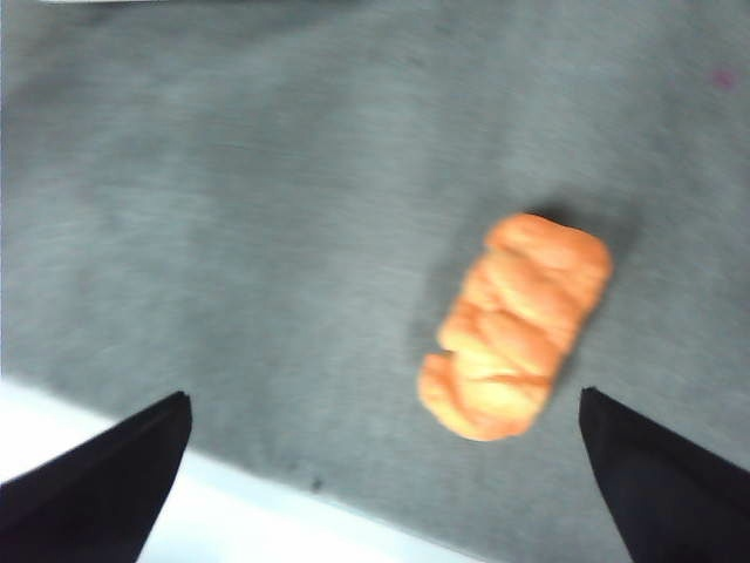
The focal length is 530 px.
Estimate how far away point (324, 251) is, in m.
0.317
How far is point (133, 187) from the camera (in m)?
0.380
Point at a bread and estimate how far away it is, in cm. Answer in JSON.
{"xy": [516, 326], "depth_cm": 23.1}
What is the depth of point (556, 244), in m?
0.233
